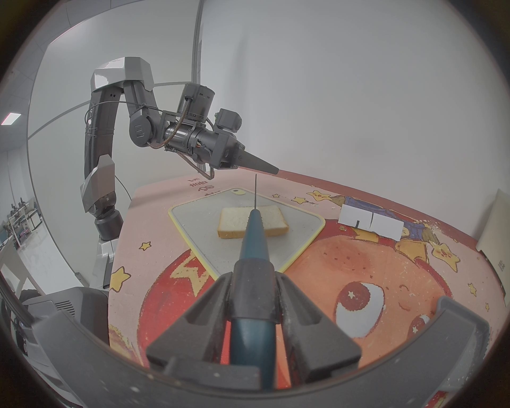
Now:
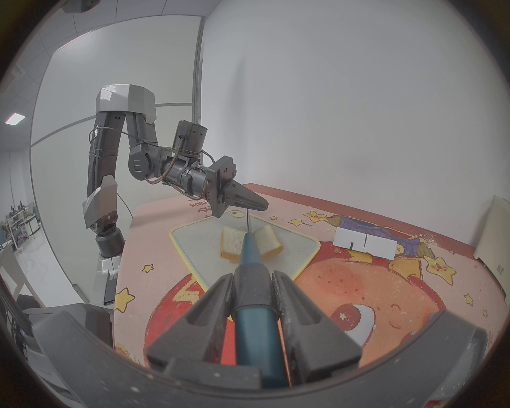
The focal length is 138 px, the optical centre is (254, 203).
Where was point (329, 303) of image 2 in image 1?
[337, 280]
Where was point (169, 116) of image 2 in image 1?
[167, 95]
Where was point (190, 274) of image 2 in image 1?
[189, 250]
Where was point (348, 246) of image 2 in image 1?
[354, 224]
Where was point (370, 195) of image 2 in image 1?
[375, 178]
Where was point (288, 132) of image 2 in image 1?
[292, 110]
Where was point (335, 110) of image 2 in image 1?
[340, 89]
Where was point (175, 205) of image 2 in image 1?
[174, 185]
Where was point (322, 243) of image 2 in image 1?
[327, 220]
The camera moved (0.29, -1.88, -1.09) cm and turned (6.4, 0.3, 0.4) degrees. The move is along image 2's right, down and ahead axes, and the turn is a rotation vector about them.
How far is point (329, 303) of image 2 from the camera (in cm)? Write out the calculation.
Same point in image 1: (337, 280)
Lens distortion: too large to triangulate
Estimated depth ≈ 12.4 cm
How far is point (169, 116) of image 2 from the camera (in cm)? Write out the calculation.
Same point in image 1: (167, 95)
Lens distortion: too large to triangulate
Estimated depth ≈ 47.6 cm
